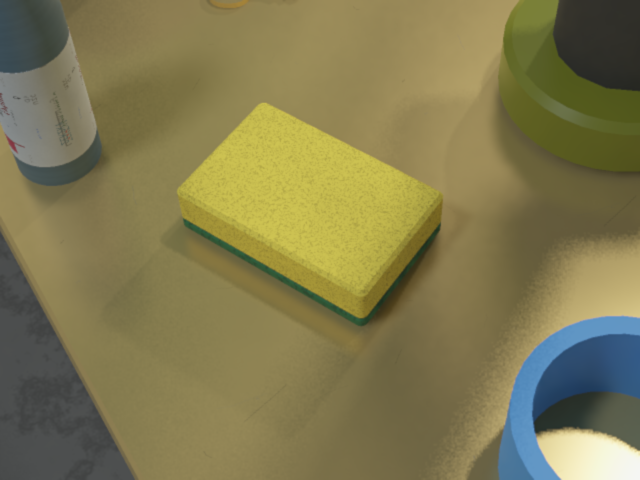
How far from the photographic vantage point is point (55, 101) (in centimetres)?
53.0

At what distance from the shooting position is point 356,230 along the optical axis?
518 mm

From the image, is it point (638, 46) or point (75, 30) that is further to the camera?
point (75, 30)

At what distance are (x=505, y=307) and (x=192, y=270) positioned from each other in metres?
0.146

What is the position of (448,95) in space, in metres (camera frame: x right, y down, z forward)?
(0.067, -0.075, 0.601)

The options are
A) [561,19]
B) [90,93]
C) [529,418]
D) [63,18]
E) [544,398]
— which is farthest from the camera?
[90,93]

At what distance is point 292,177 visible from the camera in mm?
537

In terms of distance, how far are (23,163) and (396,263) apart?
19.2 centimetres

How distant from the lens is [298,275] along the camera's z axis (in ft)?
1.706

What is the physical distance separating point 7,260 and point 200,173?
990mm

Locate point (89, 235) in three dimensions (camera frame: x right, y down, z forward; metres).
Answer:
(-0.111, -0.002, 0.556)

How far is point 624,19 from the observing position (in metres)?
0.517

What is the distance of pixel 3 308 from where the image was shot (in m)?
1.426

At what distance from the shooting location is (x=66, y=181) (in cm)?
57.3

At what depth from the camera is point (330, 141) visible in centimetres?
54.9

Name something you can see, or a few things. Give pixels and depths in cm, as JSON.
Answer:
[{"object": "sponge", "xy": [312, 212], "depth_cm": 52.5}]

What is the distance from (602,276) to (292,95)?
7.32 inches

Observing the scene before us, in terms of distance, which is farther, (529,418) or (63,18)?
(63,18)
